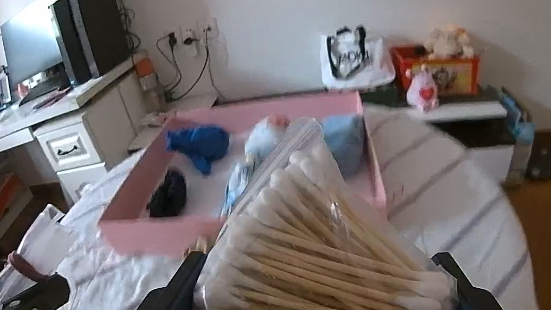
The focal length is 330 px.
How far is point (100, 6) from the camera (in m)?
1.051
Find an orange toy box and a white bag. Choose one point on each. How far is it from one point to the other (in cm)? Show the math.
Orange toy box: pixel (455, 76), depth ≈ 126.4 cm
White bag: pixel (355, 59), depth ≈ 128.9 cm
Offset across the image ≈ 43.4 cm
Depth offset = 128.9 - 126.4 = 2.5 cm
Straight-line distance = √(offset across the image² + depth offset²) = √(43.4² + 2.5²) = 43.5 cm
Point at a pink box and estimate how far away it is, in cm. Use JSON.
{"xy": [127, 225], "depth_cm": 27.6}
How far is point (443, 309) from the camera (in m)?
0.084
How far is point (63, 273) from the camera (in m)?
0.284
